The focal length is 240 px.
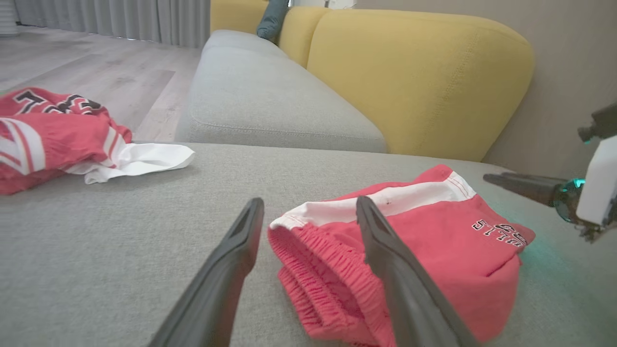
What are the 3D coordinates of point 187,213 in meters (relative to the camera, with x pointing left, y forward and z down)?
(0.118, 0.227, 0.029)

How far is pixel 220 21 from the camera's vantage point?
2.30m

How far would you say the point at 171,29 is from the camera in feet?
9.46

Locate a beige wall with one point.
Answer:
(569,72)

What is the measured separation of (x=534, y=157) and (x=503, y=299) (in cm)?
70.2

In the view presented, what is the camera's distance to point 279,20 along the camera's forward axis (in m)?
2.02

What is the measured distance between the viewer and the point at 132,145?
268 mm

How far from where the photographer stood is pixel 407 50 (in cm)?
68.4

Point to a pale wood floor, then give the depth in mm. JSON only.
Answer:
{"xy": [96, 72], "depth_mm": 1584}

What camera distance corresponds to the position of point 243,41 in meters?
1.62

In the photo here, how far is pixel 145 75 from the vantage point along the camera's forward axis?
172.4 cm

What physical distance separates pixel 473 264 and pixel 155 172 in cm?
33.1

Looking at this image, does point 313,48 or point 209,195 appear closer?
point 209,195

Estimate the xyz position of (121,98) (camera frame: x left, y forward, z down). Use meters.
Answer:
(1.080, 1.320, -0.495)

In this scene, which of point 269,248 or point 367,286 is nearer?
point 367,286

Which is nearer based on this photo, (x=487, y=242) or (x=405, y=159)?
(x=487, y=242)

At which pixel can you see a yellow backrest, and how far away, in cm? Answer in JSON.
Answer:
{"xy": [414, 82], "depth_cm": 65.2}

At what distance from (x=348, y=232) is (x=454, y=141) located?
0.62 metres

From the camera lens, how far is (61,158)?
0.21 m

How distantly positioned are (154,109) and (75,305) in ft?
4.65
